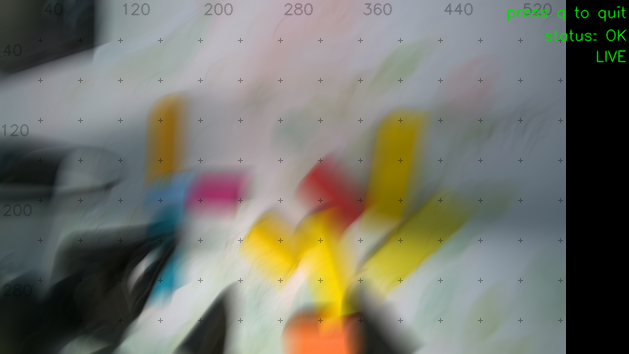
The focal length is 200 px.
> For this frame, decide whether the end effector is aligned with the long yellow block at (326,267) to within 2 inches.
no
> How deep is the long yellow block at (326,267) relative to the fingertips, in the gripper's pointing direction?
around 2.8 inches
